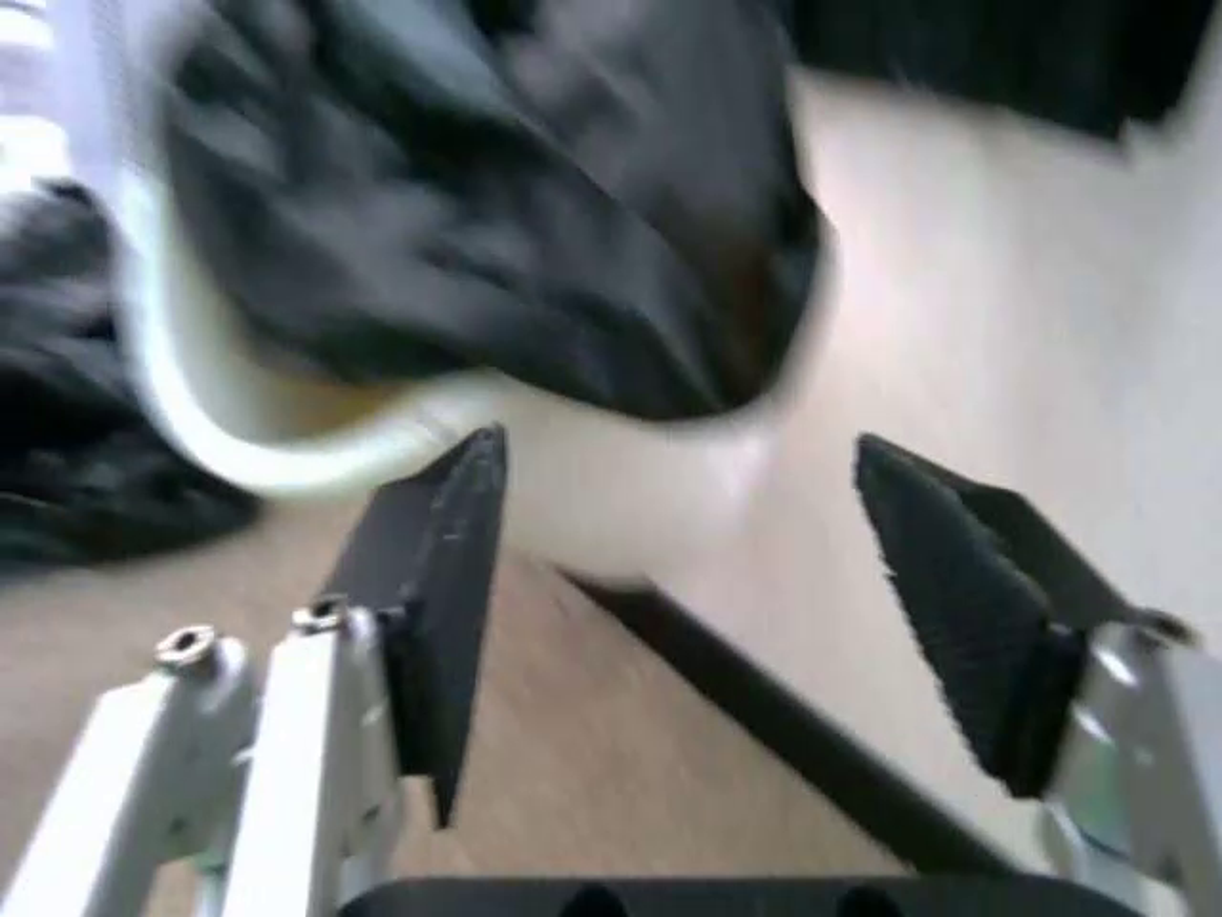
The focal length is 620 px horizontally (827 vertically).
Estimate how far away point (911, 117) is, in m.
0.388
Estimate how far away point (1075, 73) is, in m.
0.303
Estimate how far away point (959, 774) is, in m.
0.431
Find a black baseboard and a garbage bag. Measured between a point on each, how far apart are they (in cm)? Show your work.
Black baseboard: pixel (846, 772), depth ≈ 49.7 cm
Garbage bag: pixel (96, 488), depth ≈ 59.0 cm
Difference across the image ≈ 71.0 cm
Depth difference = 59.0 − 49.7 = 9.3 cm
Straight-line distance = √(difference across the image² + depth difference²) = √(71.0² + 9.3²) = 71.6 cm
